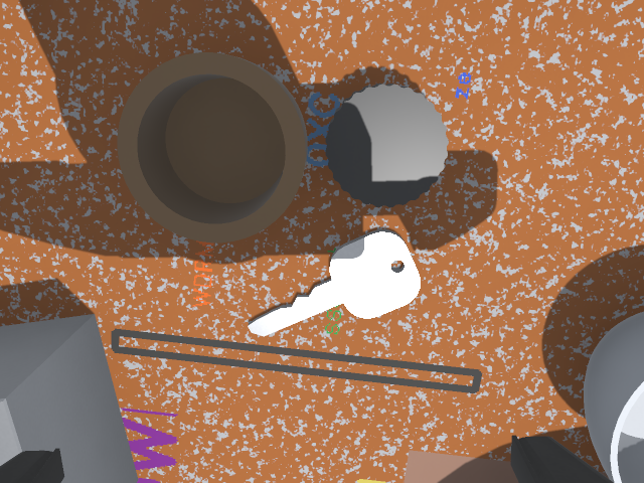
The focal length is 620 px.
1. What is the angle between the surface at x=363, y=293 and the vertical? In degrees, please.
90°
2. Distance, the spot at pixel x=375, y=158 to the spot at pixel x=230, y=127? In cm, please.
4.2 cm
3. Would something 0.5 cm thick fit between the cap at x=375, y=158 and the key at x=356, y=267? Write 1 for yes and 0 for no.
1
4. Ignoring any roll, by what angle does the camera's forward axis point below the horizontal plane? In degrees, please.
75°
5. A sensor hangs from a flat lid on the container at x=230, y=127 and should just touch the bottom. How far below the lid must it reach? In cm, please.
2.1 cm
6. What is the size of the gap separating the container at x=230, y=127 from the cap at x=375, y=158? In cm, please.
0.5 cm
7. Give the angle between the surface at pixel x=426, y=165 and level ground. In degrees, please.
0°
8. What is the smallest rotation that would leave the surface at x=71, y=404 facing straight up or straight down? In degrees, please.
90°
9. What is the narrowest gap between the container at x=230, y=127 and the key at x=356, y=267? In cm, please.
2.2 cm
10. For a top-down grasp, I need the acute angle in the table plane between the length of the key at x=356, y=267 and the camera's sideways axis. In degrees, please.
25°
